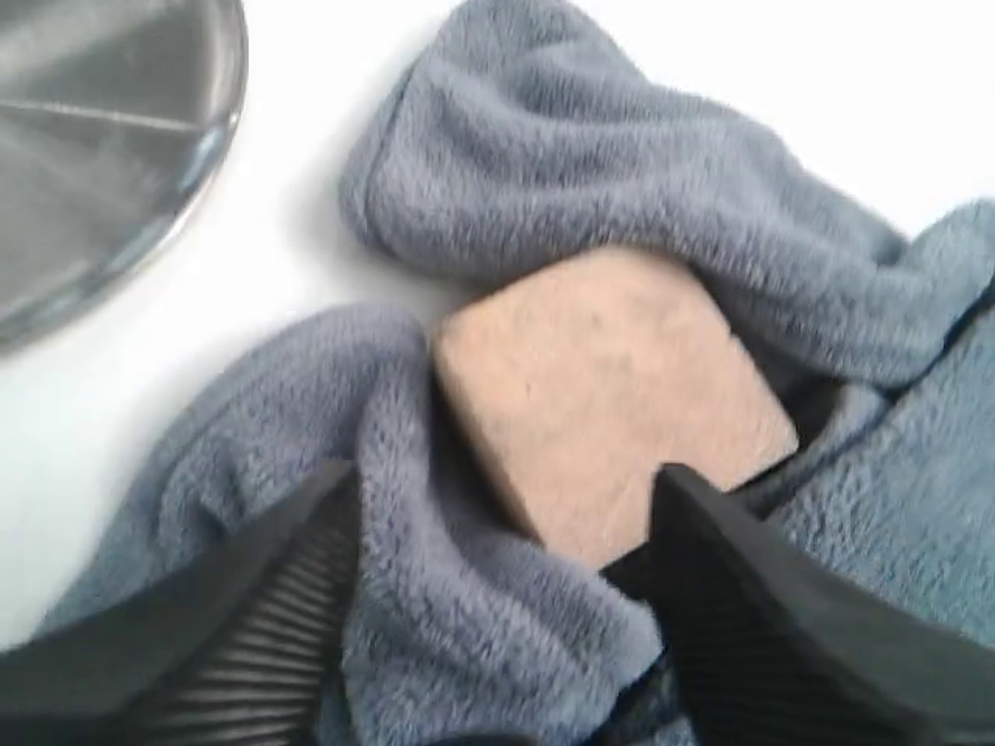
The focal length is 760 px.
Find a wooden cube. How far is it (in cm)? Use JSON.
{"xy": [607, 397], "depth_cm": 21.3}
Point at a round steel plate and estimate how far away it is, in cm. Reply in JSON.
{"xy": [94, 142], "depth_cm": 30.6}
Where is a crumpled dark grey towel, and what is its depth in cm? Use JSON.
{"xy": [655, 156], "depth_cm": 24.1}
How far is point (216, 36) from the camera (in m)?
0.32
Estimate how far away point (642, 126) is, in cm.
24.9
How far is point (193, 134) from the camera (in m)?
0.31
